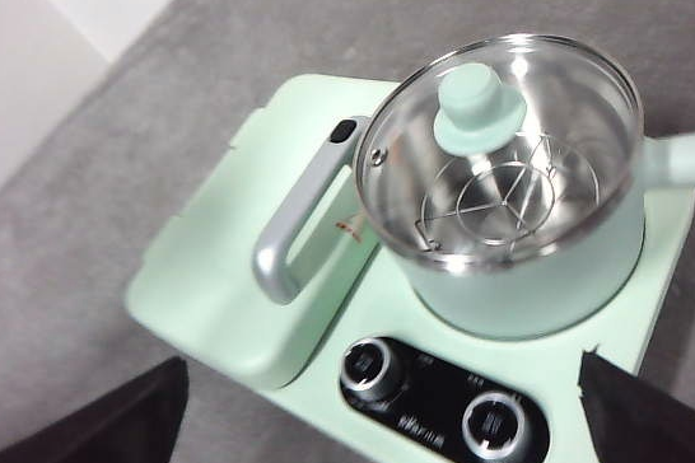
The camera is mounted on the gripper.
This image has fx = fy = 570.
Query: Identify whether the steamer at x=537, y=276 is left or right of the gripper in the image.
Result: Right, judging by the image.
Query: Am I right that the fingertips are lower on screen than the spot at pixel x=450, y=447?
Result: No.
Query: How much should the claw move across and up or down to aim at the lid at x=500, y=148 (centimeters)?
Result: Move 6.2 cm right and 0.5 cm up to align with the lid at x=500, y=148.
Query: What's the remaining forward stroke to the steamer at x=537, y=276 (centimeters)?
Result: About 15.1 cm along the axis.
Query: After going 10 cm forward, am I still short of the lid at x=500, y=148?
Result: Yes.
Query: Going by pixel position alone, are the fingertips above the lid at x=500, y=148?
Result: No.
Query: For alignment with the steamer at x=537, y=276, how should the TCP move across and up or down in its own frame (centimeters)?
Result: The sideways and vertical offset from the gripper's axis to the steamer at x=537, y=276 is 7.5 cm right and 4.8 cm down.
